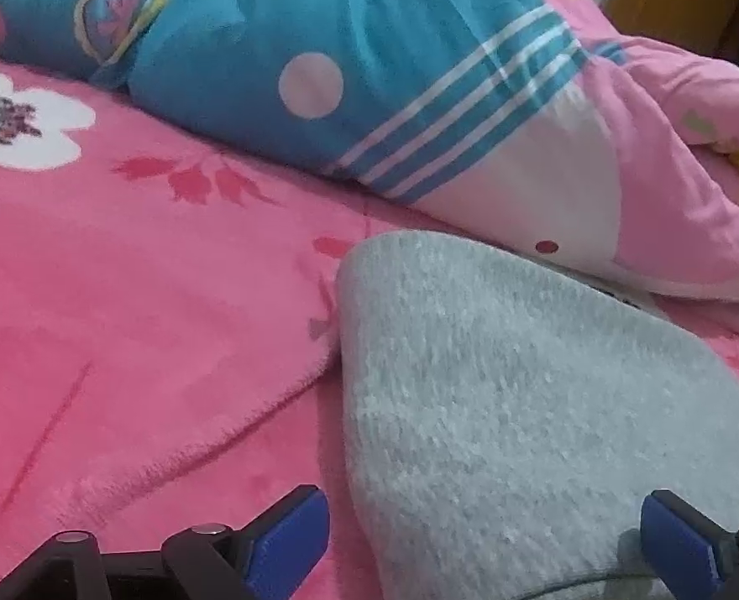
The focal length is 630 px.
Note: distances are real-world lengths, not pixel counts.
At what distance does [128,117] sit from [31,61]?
0.564ft

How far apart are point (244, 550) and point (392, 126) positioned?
0.476 m

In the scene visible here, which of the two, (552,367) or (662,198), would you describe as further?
(662,198)

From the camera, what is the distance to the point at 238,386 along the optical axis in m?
0.255

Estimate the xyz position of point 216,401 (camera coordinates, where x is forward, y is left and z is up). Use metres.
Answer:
(0.240, 0.061, -0.038)

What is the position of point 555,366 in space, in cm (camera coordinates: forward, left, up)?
(25.7, -7.9, -2.8)

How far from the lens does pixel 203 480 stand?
7.87 inches

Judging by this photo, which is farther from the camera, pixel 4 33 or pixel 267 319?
pixel 4 33

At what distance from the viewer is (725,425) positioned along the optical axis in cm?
24.8

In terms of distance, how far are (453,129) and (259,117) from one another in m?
0.176

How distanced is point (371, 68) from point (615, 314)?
32.3cm

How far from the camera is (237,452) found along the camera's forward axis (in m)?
0.219

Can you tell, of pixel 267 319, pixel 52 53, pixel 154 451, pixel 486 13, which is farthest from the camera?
pixel 52 53

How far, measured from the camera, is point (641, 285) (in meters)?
0.634

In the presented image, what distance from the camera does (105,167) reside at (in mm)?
440

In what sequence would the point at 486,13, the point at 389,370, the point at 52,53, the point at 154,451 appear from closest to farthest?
the point at 154,451, the point at 389,370, the point at 486,13, the point at 52,53

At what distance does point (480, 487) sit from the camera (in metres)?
0.172

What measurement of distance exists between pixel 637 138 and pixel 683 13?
2.522m

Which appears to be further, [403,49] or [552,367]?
[403,49]

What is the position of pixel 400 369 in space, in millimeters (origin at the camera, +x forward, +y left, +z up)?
(235, -11, -26)

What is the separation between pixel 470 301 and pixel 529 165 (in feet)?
1.018

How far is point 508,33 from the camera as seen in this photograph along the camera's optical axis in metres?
0.513

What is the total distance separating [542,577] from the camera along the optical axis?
127 mm
